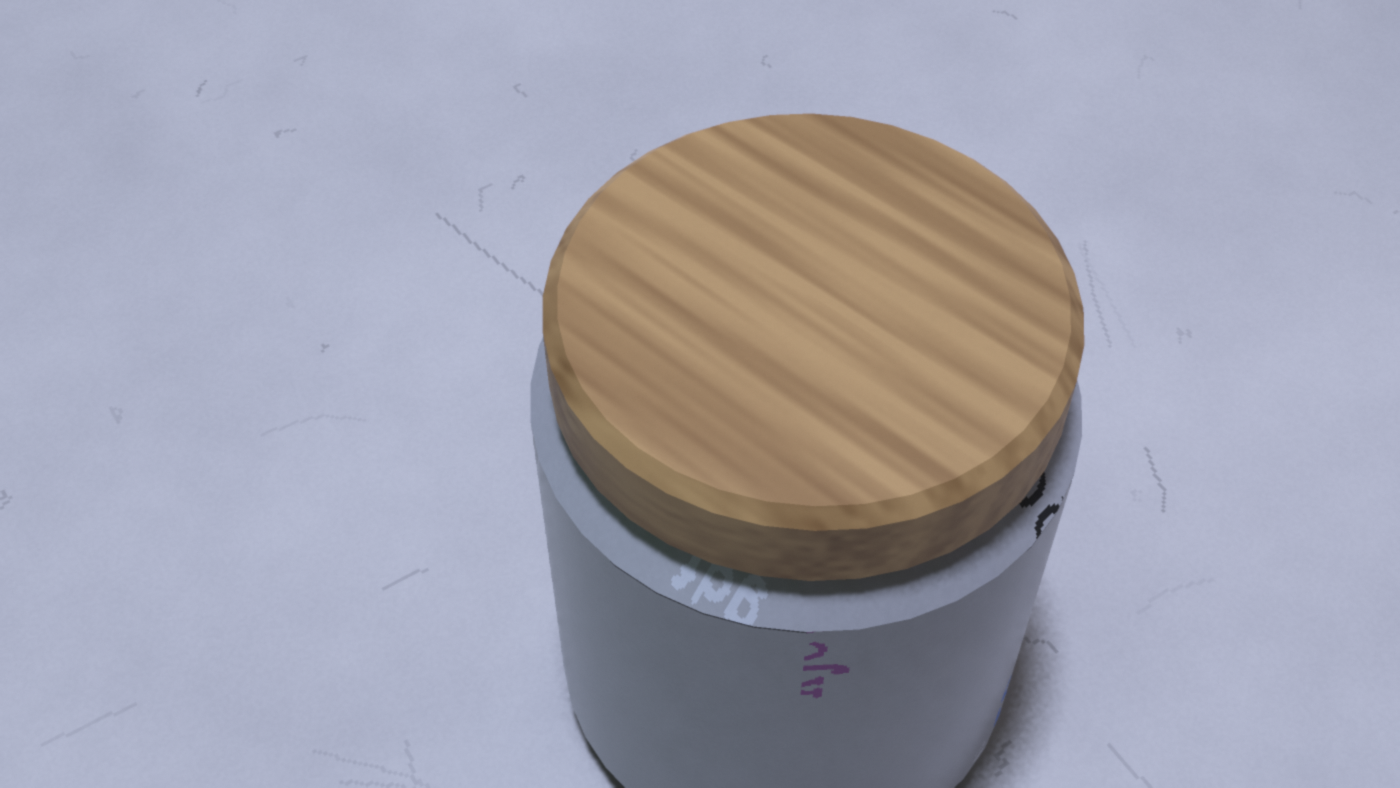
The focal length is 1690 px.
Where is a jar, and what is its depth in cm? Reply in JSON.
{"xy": [802, 453], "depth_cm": 19.5}
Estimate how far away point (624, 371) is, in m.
0.203
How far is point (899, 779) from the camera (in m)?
0.245
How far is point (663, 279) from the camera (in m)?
0.212
